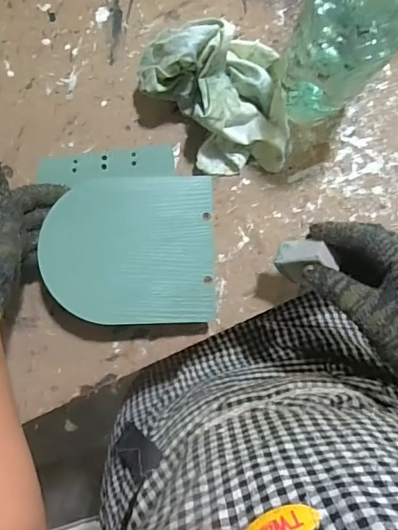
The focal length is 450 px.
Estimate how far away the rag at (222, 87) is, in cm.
44.6
